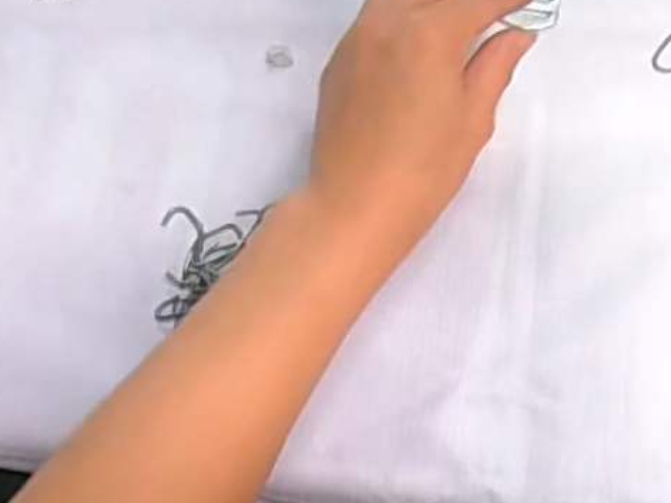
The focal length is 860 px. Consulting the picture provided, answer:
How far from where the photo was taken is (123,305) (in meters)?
0.38

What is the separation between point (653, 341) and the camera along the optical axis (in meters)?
0.35

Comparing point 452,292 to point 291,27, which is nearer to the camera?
point 452,292

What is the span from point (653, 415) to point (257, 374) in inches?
6.54

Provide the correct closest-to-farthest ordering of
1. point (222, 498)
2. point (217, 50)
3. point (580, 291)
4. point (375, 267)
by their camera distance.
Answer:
point (222, 498)
point (375, 267)
point (580, 291)
point (217, 50)

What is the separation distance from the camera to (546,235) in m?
0.37

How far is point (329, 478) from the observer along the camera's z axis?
35.3cm

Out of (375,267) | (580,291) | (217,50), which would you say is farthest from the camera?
(217,50)

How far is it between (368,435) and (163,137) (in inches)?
6.43

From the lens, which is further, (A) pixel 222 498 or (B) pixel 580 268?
(B) pixel 580 268

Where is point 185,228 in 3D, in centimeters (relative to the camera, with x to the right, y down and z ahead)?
(-6.5, -1.1, 38.9)

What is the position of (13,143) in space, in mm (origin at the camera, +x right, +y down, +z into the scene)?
(-146, -50, 408)

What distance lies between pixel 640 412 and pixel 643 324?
0.120 ft

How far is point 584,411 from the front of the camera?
0.35 m

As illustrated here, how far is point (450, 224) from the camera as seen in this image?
37.8 cm

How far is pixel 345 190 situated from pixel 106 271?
0.14 m

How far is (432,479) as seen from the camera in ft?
1.15

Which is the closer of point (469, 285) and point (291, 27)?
point (469, 285)

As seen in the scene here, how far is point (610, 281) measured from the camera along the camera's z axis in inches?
14.19

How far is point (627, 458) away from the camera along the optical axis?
339mm

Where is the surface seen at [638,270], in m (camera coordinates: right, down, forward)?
(0.131, 0.008, 0.361)

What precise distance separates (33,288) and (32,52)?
0.386ft

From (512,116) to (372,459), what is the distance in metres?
0.16
